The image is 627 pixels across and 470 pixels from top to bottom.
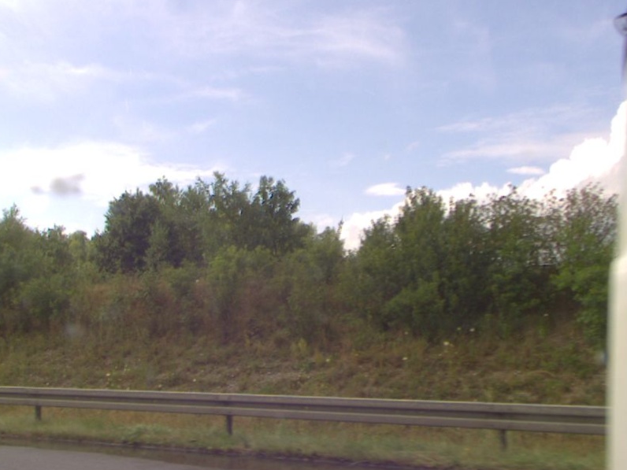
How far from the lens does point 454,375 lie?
16.0 m

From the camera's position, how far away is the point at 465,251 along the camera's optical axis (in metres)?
17.8

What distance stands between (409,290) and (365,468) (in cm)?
848

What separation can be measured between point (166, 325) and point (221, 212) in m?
20.8

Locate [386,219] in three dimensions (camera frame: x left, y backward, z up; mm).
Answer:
(-1885, -20804, 346)

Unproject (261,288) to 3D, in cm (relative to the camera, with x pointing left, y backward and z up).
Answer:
(145, -2134, -143)

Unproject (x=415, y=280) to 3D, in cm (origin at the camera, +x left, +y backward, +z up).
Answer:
(-241, -1867, -108)

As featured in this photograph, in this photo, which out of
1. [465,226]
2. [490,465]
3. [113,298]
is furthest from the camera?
[113,298]

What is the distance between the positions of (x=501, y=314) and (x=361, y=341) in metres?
3.21

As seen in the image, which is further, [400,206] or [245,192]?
[245,192]

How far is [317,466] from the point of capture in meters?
9.68

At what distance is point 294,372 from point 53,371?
7.49 metres

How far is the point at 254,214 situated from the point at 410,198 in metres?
21.4

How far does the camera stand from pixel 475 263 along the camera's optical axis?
1753cm

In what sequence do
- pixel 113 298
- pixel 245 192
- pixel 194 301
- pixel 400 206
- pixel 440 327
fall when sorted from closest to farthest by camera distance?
pixel 440 327 → pixel 400 206 → pixel 194 301 → pixel 113 298 → pixel 245 192

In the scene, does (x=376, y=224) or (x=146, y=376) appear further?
(x=376, y=224)

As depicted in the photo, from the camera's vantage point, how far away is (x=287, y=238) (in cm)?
4235

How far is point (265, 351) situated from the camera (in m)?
19.2

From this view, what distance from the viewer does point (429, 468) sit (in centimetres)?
898

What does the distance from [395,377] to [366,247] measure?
520 cm

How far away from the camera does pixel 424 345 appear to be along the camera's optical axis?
1725 cm

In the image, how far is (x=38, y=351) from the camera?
887 inches
